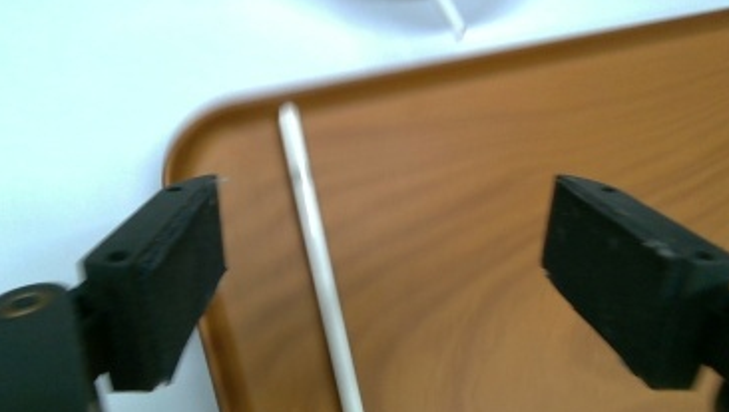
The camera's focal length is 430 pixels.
From the viewpoint, point (234, 80) is farther than the white chopstick @ (317, 249) by approximately 0.026 m.
Relative to the camera, point (357, 389) sits at a depth of 0.142 m.
Seen from the camera, of point (98, 30) and point (544, 120) the further one is point (544, 120).
The camera depth at point (654, 239) is 0.072 m.
The distance from the camera to point (582, 221) comes out to 0.088 m.
Along the camera's viewing axis, point (142, 134) is 0.162 m out.
